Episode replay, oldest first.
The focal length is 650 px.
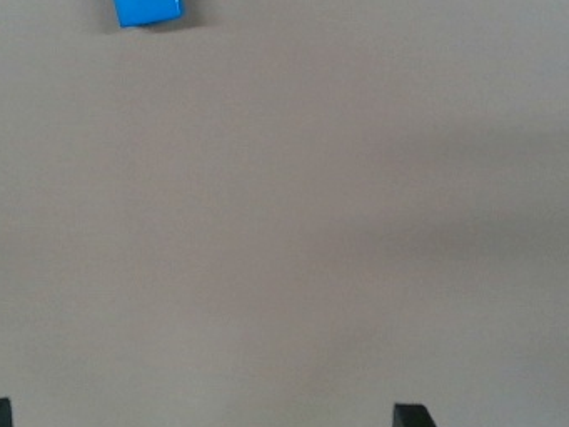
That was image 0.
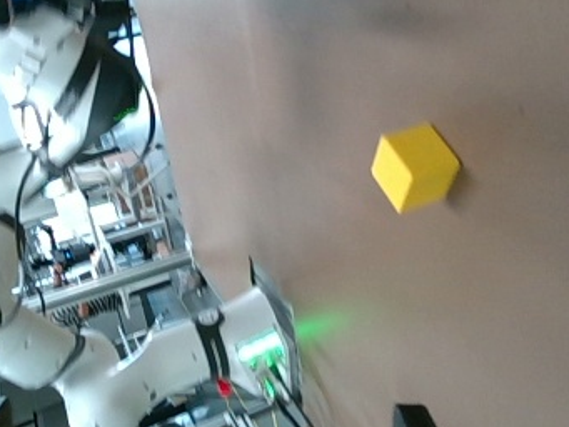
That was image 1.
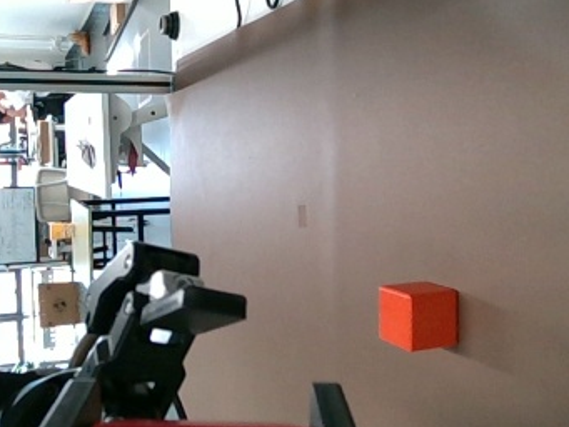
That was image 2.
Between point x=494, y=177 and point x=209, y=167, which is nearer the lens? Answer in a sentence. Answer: Point x=209, y=167 and point x=494, y=177 differ in depth, and the closer of them is point x=494, y=177.
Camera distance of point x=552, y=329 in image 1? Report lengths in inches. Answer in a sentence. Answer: The z-distance from the camera to point x=552, y=329 in image 1 is 19.6 in.
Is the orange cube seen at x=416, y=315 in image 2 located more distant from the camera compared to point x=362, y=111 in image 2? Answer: No.
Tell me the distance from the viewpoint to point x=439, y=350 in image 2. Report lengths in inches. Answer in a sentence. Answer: Point x=439, y=350 in image 2 is at a depth of 23.6 in.
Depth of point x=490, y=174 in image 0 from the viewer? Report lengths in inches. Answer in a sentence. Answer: The image puts point x=490, y=174 in image 0 at a depth of 24.2 in.
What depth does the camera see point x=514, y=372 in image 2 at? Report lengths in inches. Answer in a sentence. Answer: Point x=514, y=372 in image 2 has a depth from the camera of 20.3 in.
